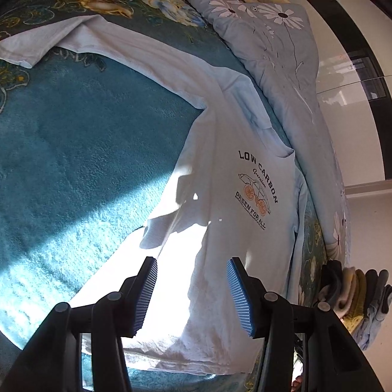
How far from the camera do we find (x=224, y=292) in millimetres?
215

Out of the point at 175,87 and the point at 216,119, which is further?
the point at 216,119

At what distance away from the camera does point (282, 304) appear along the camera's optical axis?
0.214ft

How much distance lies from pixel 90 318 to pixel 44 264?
3.36 inches

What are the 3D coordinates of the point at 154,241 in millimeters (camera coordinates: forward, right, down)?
(173, -40, 44)

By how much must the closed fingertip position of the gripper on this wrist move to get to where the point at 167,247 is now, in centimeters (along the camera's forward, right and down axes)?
(5.4, -2.5, 0.6)

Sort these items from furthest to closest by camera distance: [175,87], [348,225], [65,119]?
[348,225] > [175,87] > [65,119]

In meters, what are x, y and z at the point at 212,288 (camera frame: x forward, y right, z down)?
(0.205, 0.020, 0.112)

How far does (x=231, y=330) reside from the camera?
0.690 ft

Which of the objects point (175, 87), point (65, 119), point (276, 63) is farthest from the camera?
point (276, 63)

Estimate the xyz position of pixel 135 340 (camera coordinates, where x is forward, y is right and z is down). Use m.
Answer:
(0.133, -0.059, 0.141)

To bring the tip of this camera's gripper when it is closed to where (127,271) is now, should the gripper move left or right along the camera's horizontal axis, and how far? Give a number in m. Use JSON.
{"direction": "left", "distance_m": 0.059}

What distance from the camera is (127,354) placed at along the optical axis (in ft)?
0.40

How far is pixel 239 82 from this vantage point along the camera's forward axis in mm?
300

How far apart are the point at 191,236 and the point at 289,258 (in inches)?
10.55

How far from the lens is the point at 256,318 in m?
0.06

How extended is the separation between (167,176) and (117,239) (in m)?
0.09

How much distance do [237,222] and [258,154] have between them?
158 mm

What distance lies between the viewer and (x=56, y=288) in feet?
0.34

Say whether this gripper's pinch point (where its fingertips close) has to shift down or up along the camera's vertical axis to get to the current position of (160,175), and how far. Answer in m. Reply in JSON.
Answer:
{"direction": "up", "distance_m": 0.068}

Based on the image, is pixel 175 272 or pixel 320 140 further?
pixel 320 140

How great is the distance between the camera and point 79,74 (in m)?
0.14

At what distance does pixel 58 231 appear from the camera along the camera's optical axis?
116mm

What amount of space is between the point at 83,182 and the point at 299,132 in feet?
1.76

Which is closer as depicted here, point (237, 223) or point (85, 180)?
point (85, 180)

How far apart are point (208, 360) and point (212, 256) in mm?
147

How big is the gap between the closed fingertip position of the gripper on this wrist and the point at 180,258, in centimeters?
6.5
